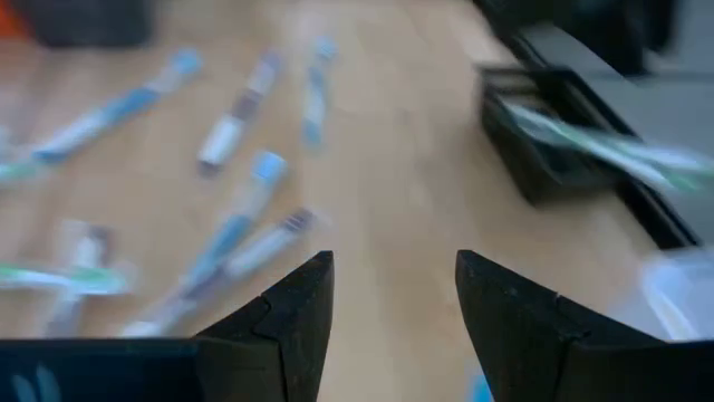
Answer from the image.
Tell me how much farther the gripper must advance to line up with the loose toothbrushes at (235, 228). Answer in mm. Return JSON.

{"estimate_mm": 154}

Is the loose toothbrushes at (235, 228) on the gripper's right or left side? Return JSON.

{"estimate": "left"}

